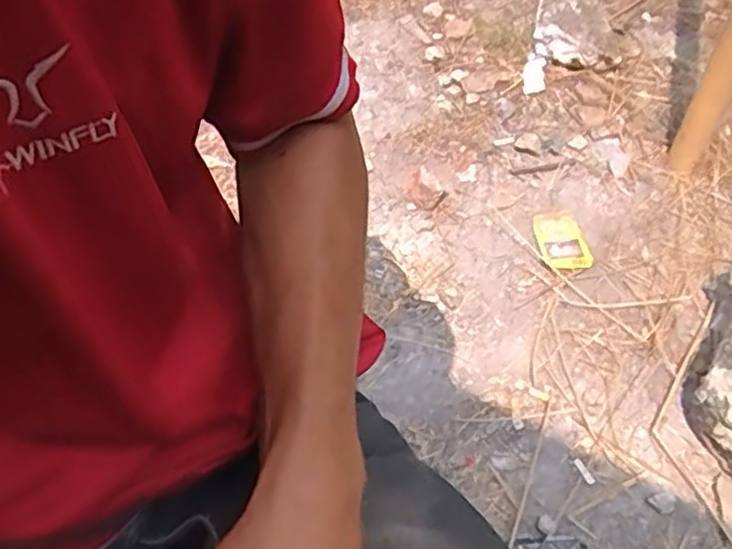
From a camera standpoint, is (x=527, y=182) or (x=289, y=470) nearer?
(x=289, y=470)

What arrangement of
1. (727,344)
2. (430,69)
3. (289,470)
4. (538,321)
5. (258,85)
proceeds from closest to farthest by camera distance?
(289,470), (258,85), (727,344), (538,321), (430,69)

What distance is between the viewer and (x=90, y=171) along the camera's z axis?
11.34 inches

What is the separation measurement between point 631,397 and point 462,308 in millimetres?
241

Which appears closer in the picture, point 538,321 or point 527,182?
point 538,321

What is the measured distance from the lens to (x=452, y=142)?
43.88 inches

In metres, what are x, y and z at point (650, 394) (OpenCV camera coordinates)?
(0.357, 0.151, 0.878)

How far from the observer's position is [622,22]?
1281 millimetres

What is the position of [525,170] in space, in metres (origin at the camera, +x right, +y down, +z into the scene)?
(0.246, -0.161, 1.087)

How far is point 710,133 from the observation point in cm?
108.4

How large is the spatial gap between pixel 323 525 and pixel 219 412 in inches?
4.53

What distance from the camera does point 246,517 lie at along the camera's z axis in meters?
0.308

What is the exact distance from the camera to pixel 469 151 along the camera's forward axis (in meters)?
1.099

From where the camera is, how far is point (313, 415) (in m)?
0.324

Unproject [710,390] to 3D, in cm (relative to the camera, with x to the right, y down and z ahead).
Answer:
(39.5, 13.3, 79.7)

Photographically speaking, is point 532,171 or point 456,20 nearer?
point 532,171

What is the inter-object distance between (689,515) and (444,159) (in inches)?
23.68

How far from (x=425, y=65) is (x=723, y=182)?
1.686ft

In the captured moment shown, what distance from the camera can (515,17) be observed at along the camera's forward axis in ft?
4.264

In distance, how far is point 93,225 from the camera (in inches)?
12.06

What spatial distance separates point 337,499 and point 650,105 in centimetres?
101.9

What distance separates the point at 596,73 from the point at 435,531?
0.990 m

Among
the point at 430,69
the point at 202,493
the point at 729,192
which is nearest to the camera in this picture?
the point at 202,493
